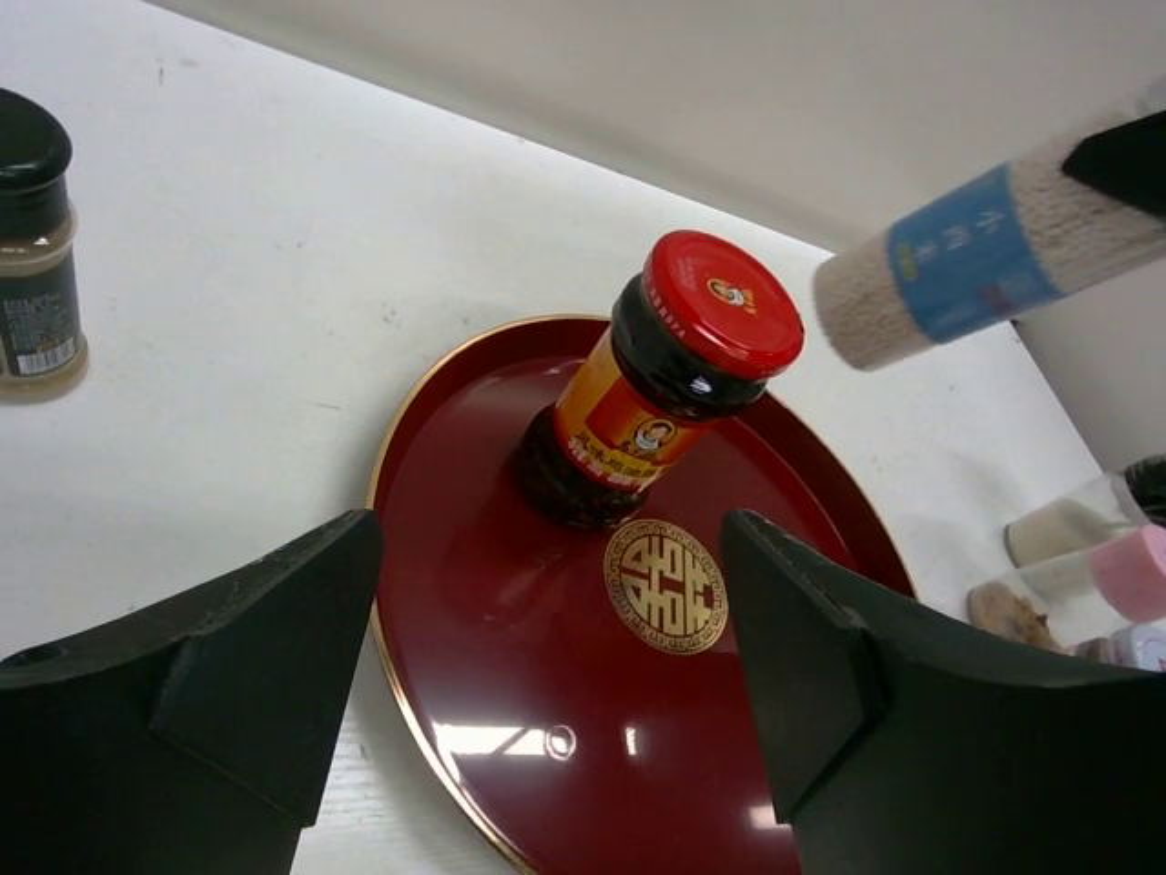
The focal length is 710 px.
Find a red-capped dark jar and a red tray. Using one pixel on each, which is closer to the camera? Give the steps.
Red-capped dark jar: pixel (705, 327), depth ≈ 23.6 cm
Red tray: pixel (576, 711), depth ≈ 28.7 cm
Comparison: 23.6 < 28.7
Closer: red-capped dark jar
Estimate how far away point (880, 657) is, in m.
0.075
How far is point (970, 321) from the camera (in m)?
0.272
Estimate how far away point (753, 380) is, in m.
0.246
